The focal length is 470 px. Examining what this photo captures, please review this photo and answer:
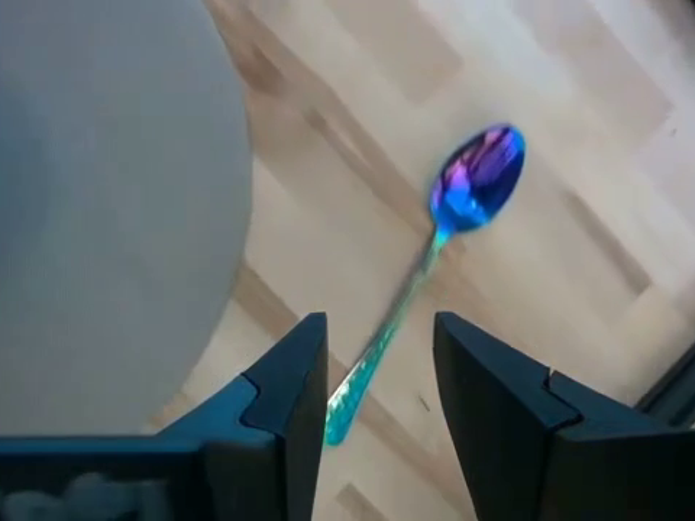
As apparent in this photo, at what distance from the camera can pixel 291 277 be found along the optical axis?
0.269 metres

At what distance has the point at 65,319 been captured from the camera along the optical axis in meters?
0.253

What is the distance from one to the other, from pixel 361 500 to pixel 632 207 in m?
0.242

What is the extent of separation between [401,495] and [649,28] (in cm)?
32.6

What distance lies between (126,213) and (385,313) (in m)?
0.155

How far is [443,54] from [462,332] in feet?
0.767

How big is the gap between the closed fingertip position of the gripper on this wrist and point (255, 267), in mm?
169

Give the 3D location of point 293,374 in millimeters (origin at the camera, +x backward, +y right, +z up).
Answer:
(-74, -9, -18)

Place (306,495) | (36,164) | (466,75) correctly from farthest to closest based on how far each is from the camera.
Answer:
(466,75), (36,164), (306,495)

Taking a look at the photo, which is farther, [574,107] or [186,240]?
[574,107]

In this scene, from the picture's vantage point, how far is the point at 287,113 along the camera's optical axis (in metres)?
0.269

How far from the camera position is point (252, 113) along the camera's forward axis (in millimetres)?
266

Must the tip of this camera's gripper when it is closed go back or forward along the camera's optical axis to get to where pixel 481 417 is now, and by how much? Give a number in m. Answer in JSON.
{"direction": "back", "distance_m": 0.030}

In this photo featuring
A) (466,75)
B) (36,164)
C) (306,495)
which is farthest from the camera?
(466,75)

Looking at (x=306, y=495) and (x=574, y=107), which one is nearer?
(x=306, y=495)

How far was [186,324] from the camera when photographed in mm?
259

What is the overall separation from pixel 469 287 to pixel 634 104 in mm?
157

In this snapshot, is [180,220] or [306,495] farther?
[180,220]

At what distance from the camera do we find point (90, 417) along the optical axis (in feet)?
0.831

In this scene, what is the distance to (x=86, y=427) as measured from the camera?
0.253m

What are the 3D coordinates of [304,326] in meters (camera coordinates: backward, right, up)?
(-0.097, -0.009, -0.013)

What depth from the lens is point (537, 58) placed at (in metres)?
0.285

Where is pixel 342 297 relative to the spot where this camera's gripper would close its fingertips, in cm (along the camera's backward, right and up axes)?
(-16.3, -1.3, -0.4)

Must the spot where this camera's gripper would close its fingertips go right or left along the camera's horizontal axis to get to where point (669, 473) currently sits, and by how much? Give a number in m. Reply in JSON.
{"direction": "right", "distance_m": 0.018}

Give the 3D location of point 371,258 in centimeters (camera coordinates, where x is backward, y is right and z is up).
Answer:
(-27.4, 1.4, 0.1)

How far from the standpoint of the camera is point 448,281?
27.9 cm

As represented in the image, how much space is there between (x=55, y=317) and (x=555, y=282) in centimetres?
28.7
